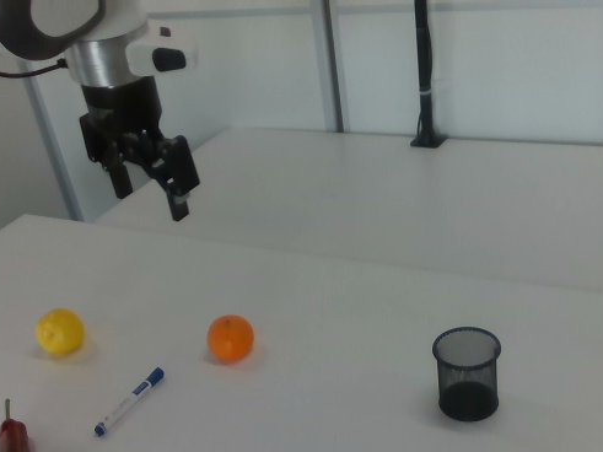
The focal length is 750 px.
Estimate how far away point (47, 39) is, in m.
0.63
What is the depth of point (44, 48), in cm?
64.0
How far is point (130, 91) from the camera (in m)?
0.75
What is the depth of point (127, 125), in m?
0.77
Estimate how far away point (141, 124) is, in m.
0.78
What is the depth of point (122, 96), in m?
0.75
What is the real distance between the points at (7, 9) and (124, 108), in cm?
17.0
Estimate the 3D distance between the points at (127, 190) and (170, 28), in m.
0.22
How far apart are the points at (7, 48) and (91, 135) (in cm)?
22.2
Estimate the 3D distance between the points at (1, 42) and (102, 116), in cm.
15.4
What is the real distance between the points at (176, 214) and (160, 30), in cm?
20.0
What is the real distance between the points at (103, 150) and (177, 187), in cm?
13.6
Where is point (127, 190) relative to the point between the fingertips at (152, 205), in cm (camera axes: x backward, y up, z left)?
-1.8, 2.0, 3.5
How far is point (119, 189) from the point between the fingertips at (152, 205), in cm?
4.7
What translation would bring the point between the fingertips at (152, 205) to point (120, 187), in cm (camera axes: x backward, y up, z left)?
-0.8, 2.3, 4.0
